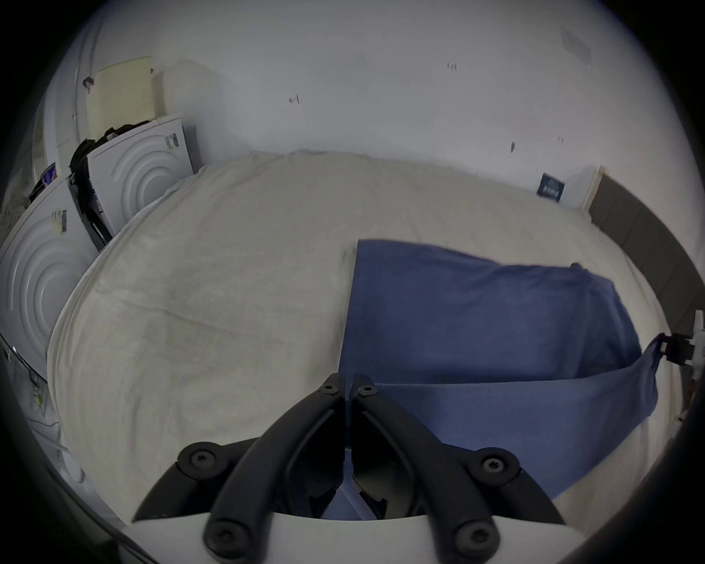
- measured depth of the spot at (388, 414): 6.9 centimeters
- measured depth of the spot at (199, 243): 30.1 centimeters
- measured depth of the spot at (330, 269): 26.2 centimeters
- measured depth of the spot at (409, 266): 26.2 centimeters
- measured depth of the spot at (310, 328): 20.5 centimeters
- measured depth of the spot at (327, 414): 7.2 centimeters
